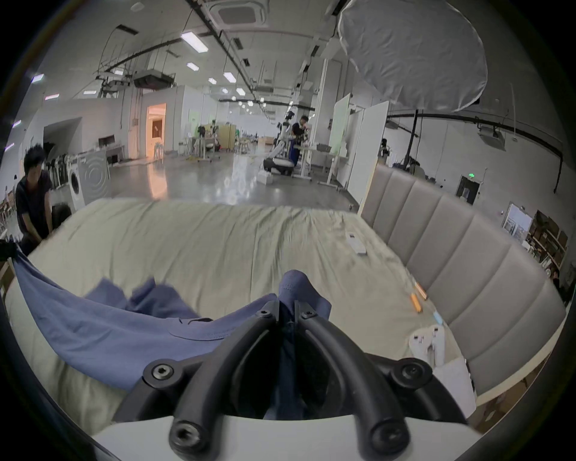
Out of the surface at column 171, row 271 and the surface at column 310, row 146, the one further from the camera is the surface at column 310, row 146.
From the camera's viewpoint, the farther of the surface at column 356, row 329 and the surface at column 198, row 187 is the surface at column 198, row 187.
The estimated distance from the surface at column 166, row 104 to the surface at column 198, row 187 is 18.2 feet.
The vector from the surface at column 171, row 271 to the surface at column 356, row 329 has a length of 1.8 feet.
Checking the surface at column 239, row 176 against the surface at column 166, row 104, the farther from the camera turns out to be the surface at column 166, row 104.
